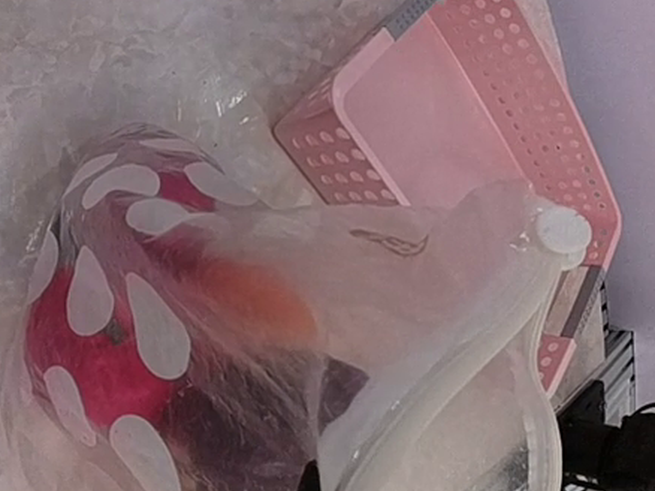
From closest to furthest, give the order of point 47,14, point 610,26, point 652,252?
point 47,14 < point 610,26 < point 652,252

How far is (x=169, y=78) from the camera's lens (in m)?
0.292

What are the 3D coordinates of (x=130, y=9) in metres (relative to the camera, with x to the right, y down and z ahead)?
(-0.117, -0.138, 0.276)

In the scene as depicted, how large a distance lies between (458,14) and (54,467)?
0.424m

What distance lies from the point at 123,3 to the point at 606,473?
1.929 feet

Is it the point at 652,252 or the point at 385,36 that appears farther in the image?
the point at 652,252

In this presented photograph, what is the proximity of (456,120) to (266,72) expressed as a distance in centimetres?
17.9

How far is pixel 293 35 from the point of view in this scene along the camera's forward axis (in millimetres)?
342

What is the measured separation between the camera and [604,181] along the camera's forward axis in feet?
1.428

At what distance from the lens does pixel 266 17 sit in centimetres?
33.0

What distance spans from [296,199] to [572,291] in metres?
0.262

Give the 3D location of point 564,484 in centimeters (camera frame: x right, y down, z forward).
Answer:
(28.3, 28.9, 54.9)

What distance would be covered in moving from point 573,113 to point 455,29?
0.122 metres

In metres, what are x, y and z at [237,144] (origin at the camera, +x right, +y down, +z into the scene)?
(-0.056, -0.062, 0.319)

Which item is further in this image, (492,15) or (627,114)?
(627,114)

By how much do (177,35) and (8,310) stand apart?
0.187 m

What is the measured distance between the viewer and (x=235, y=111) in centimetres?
31.8

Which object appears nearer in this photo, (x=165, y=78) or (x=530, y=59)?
(x=165, y=78)

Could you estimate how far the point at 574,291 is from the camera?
1.413ft

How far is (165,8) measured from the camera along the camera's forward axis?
0.289m

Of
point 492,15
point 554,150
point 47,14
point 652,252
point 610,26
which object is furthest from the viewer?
point 652,252

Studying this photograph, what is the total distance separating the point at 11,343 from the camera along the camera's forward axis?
0.791 feet

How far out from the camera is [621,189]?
614 mm
